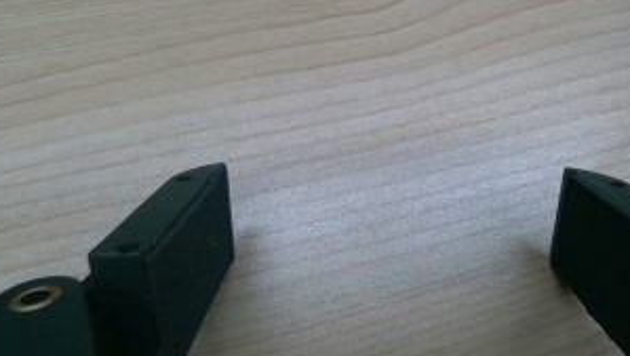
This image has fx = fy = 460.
[INFO] farther from camera (the spot at pixel column 407, row 350 vs the spot at pixel column 283, row 91): the spot at pixel column 283, row 91
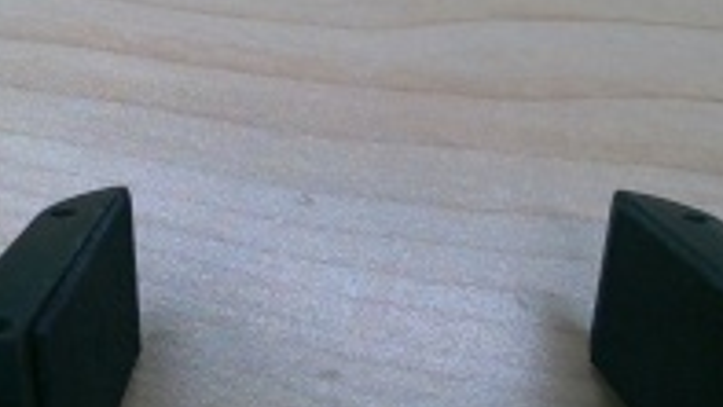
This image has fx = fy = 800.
[INFO] farther from camera (the spot at pixel column 185, row 152 vs the spot at pixel column 34, row 291): the spot at pixel column 185, row 152
